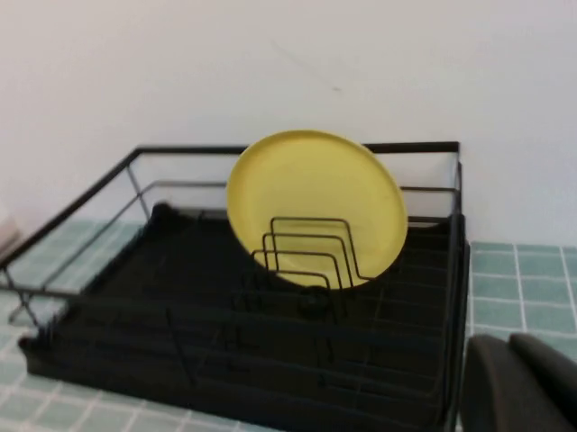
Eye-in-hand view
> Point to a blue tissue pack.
can't see any blue tissue pack
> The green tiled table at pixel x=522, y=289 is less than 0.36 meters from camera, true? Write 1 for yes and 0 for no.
0
